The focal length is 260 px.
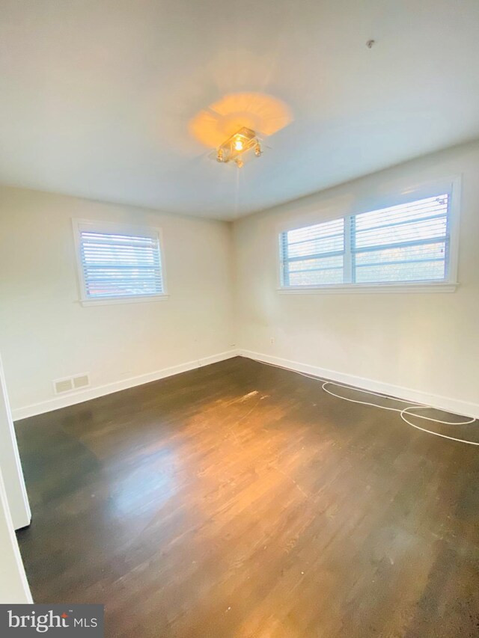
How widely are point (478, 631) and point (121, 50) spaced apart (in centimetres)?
293

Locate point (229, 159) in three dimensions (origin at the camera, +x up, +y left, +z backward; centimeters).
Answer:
(136, 9, -224)

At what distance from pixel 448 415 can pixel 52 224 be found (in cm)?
467

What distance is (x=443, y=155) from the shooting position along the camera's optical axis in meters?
2.46

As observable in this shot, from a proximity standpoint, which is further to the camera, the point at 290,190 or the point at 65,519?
the point at 290,190

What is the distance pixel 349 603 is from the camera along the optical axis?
112 cm

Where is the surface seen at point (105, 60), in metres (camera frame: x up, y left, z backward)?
(1.29, 0.67, -1.30)

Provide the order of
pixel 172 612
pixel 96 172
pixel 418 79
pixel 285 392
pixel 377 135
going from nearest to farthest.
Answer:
pixel 172 612
pixel 418 79
pixel 377 135
pixel 96 172
pixel 285 392

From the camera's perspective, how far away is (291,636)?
1024 millimetres

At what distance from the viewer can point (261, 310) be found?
447 centimetres

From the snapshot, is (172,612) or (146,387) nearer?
(172,612)

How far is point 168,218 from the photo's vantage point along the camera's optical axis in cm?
391

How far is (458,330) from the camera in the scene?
8.30 ft

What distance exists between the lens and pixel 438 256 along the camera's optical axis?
2609mm

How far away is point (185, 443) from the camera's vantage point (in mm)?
2299

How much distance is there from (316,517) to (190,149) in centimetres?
279

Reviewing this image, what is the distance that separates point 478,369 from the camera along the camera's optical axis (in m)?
2.45

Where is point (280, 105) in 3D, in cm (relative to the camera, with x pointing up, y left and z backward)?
(139, -26, -169)

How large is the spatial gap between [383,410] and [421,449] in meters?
0.64

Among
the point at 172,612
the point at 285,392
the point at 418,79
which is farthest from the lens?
the point at 285,392

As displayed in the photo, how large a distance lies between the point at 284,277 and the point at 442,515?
3157 mm

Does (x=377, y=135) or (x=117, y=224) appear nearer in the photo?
(x=377, y=135)

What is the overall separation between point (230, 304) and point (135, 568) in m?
3.91
